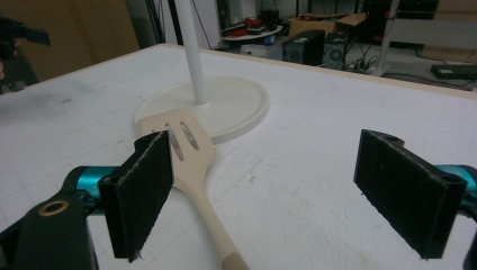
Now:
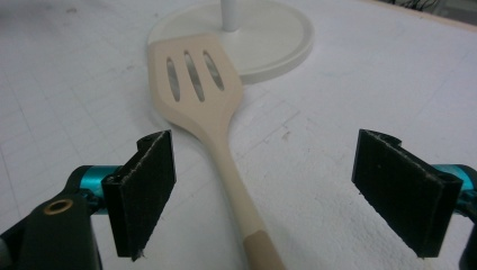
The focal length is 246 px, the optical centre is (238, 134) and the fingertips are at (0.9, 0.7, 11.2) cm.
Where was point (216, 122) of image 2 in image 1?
[194, 175]
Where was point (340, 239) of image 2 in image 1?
[298, 252]
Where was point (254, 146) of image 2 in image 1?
[227, 191]
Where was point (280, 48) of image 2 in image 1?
[242, 113]
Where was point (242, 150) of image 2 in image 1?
[217, 195]
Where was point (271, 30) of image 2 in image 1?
[234, 99]
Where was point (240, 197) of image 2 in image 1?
[217, 231]
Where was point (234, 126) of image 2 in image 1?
[210, 178]
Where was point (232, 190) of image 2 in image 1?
[211, 227]
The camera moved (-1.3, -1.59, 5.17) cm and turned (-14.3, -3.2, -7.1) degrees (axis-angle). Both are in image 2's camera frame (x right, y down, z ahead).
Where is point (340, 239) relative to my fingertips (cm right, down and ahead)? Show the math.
In image 1: (298, 252)
Lens distortion: small
Without the rotation = (298, 252) rotated by (14.3, 3.2, 7.1) degrees = (297, 191)
Disparity in y = 191 - 239 = -48 px
Pixels from centre = 191 - 134 = 57 px
Depth = (focal length * move down - pixels from centre * move ahead) / disparity = (246 * (-1.59) - 57 * 5.17) / (-48) = (-391.14 - 294.69) / (-48) = -685.83 / (-48) = 14.3 cm
Right of the camera = (x - centre x) * depth / focal length = (340 - 238) * 14.3 / 246 = 5.9 cm
Down from the camera = (y - centre y) * depth / focal length = (239 - 134) * 14.3 / 246 = 6.1 cm
Offset = (right, down, depth) - fingertips = (5.9, 6.1, 14.3) - (0.9, 0.7, 11.2) = (5.0, 5.4, 3.1) cm
Between the fingers? no
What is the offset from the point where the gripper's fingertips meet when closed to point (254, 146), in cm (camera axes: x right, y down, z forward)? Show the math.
In image 1: (227, 191)
Lens distortion: small
Without the rotation = (227, 191) rotated by (14.3, 3.2, 7.1) degrees = (238, 128)
Disparity in y = 128 - 146 = -18 px
Pixels from centre = 128 - 134 = -6 px
Depth = (focal length * move down - pixels from centre * move ahead) / disparity = (246 * (-1.59) - (-6) * 5.17) / (-18) = (-391.14 - (-31.02)) / (-18) = -360.12 / (-18) = 20.0 cm
Right of the camera = (x - centre x) * depth / focal length = (254 - 238) * 20.0 / 246 = 1.3 cm
Down from the camera = (y - centre y) * depth / focal length = (146 - 134) * 20.0 / 246 = 1.0 cm
Offset = (right, down, depth) - fingertips = (1.3, 1.0, 20.0) - (0.9, 0.7, 11.2) = (0.4, 0.3, 8.8) cm
Between the fingers? no
